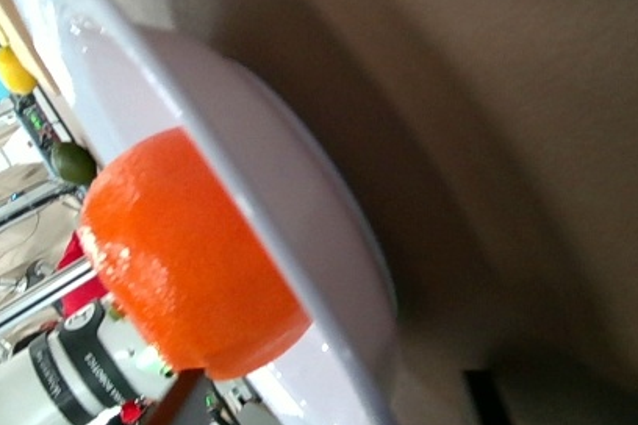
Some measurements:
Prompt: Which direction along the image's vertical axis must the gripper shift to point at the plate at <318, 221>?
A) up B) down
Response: A

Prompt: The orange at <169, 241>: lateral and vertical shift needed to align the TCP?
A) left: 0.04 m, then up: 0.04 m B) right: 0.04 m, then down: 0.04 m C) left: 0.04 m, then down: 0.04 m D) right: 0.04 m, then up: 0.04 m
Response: A

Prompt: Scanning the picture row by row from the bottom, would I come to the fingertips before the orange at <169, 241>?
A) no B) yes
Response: B

